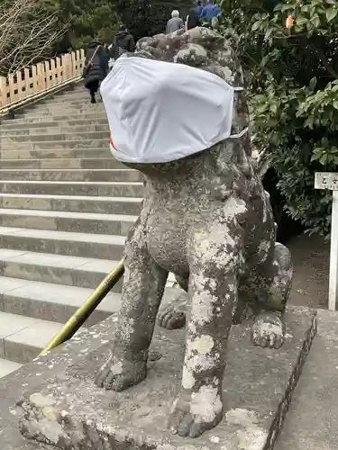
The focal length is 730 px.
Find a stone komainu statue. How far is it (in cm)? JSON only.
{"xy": [201, 251], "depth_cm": 187.5}
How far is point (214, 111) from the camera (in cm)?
180.6
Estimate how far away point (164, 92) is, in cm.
173.8
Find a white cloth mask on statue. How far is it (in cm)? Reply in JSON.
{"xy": [164, 109], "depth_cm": 175.4}
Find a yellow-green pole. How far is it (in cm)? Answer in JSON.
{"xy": [86, 308], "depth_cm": 267.7}
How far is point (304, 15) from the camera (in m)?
2.962
